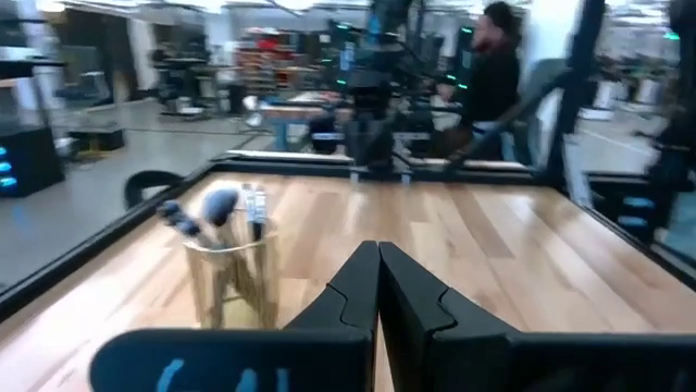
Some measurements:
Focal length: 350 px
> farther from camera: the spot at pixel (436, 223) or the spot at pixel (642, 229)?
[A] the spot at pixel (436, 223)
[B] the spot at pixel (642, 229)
B
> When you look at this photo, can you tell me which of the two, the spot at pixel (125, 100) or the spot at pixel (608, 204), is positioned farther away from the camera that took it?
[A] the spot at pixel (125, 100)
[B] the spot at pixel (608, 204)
A
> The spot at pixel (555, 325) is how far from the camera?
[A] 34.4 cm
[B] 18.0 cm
A
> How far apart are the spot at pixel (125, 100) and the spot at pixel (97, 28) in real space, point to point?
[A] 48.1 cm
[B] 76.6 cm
B
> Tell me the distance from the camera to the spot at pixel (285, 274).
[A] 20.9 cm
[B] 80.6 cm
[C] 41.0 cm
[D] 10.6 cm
C
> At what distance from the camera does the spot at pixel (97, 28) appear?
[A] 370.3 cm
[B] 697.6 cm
A
